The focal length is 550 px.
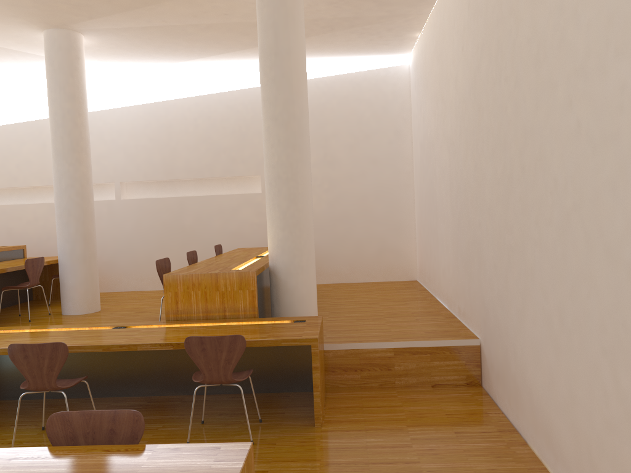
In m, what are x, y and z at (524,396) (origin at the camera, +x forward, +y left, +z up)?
(3.31, -1.26, -0.97)

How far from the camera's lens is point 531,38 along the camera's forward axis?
292 centimetres

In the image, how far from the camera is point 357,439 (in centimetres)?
342

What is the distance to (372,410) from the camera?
3907 mm

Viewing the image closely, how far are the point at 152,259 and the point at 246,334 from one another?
4775 mm

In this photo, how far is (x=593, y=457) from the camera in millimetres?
2384

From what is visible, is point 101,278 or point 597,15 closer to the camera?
point 597,15

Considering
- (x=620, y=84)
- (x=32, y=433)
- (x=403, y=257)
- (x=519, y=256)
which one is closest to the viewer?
(x=620, y=84)

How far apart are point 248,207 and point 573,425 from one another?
6.05 meters

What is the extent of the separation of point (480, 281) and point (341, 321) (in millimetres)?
1530

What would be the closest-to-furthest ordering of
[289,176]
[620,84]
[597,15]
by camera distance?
[620,84] → [597,15] → [289,176]

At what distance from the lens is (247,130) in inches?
315

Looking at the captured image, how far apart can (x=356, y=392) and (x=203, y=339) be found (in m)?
1.50

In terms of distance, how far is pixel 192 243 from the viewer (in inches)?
320

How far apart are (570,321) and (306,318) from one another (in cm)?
216

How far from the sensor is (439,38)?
551 centimetres

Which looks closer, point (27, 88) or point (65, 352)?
point (65, 352)

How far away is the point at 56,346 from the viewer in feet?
11.2

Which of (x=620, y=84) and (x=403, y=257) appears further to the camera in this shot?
(x=403, y=257)

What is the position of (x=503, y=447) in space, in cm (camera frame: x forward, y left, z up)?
(322, -111, -124)

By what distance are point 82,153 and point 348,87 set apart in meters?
3.75

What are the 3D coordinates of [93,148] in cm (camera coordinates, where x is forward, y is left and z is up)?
(814, 330, 131)

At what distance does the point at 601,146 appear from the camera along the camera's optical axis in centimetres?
219
